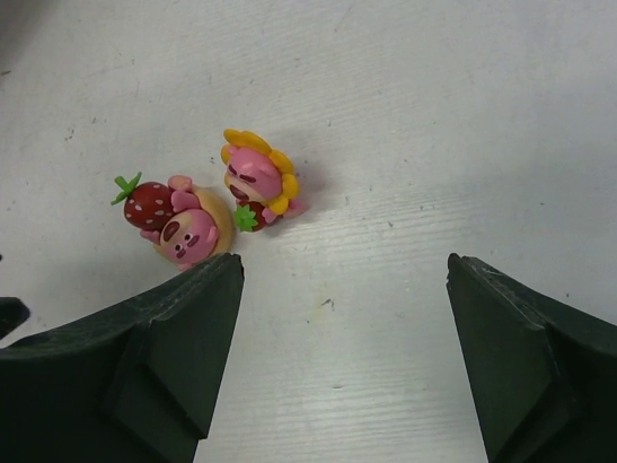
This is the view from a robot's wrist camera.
Q: If something were placed exactly halfway between the flower toy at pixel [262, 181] and the strawberry at pixel [147, 209], would it appear to the left of the flower toy?
A: Yes
Q: Seen by the camera, which item is not farther right, the flower toy or the strawberry at pixel [147, 209]?
A: The strawberry
